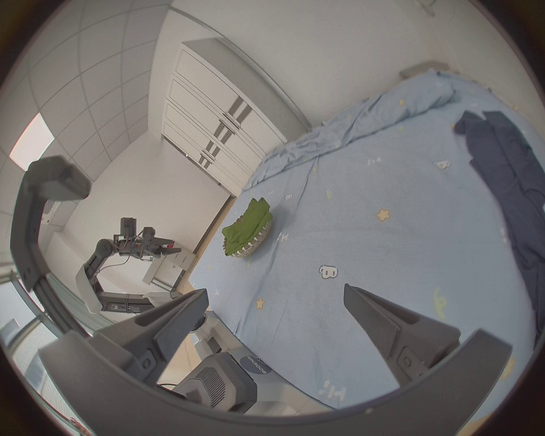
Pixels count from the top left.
[INFO] camera depth of pixel 263,142: 1487 mm
[INFO] pixel 262,321 z distance from camera: 364 mm
[INFO] farther object (pixel 162,231 | pixel 230,147): Pixel 162,231
[INFO] pixel 291,313/pixel 349,146 farther from lens: Pixel 349,146
[INFO] pixel 243,344 distance to camera: 347 mm
[INFO] pixel 262,321 to pixel 263,142 straight line: 1588 mm
